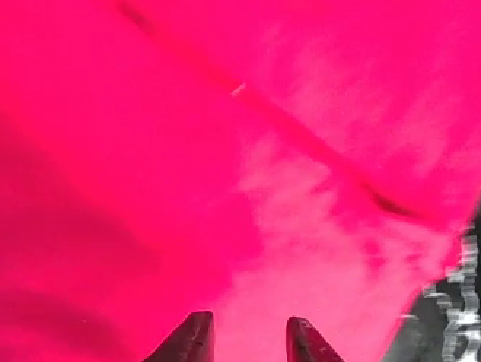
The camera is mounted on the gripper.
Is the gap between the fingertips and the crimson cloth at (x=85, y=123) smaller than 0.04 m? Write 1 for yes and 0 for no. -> 0
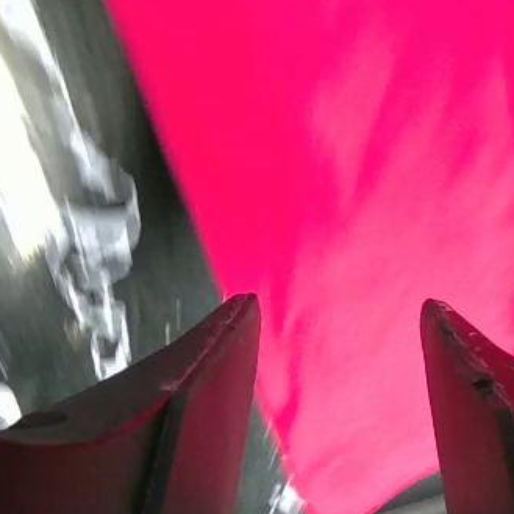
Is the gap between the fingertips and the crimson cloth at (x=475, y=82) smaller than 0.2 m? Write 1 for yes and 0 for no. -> 1
